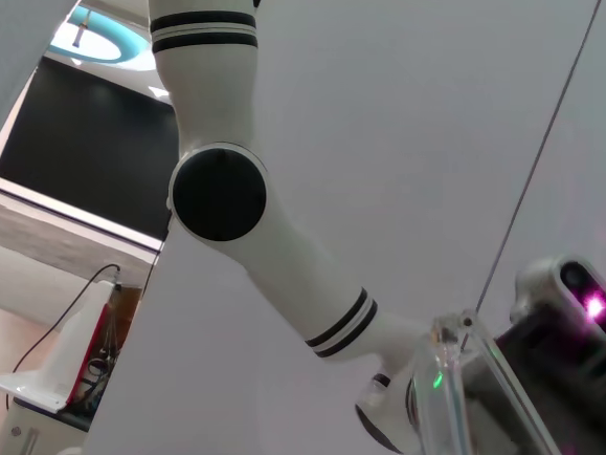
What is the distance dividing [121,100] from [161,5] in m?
4.43

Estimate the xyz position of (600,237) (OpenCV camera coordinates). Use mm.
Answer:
(344, 12, 733)

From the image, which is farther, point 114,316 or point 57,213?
point 57,213

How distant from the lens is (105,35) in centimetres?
434.7

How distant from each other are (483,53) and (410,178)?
0.17 meters

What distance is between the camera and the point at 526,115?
0.76 meters

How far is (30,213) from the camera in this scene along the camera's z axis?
4.66m

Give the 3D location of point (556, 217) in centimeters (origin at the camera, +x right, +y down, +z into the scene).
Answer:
(29.7, -1.2, 74.2)

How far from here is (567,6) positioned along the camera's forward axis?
0.76 metres

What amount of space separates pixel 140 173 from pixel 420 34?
3973 mm

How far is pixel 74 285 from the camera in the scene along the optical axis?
438.0 centimetres

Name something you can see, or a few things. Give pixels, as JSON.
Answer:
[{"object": "pink light", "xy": [592, 307]}, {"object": "clear glasses", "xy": [451, 392]}]

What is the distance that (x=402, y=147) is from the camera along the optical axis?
2.543 ft

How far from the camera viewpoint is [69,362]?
2.07m

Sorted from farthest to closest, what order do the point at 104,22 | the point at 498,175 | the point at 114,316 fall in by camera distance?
the point at 104,22 > the point at 114,316 > the point at 498,175

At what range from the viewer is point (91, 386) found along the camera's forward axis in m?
2.06

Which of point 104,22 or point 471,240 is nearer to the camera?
point 471,240

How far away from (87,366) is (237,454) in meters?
1.43
